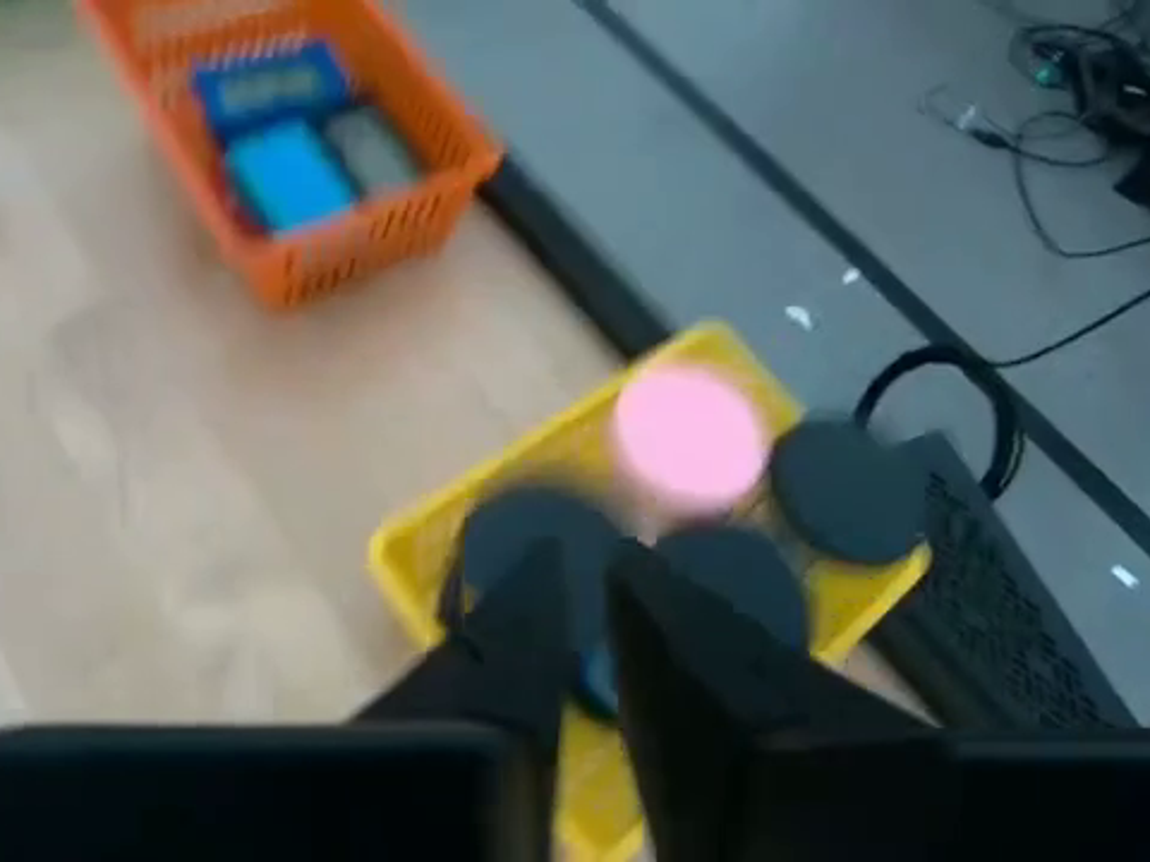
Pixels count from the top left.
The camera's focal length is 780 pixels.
- Were the wrist camera rolled upside down about its lens axis, would the pink disc show up to the right or left of the blue block @ (x=288, y=175)?
- left
- If the photo were a map with north at the top, would the blue block @ (x=288, y=175) be north of the pink disc?
- yes
- If I exchange the positions of the pink disc and the blue block @ (x=288, y=175), which way does the pink disc travel in this photo, right or left?
- left
- Which fits the blank to make this false, closer to or farther from: 'the blue block @ (x=288, y=175) is ___ the camera than the pink disc'?
- closer to
- Suppose a cable pulls the pink disc and the blue block @ (x=288, y=175) toward the lens at the same speed. Does the blue block @ (x=288, y=175) arrive first?
- no
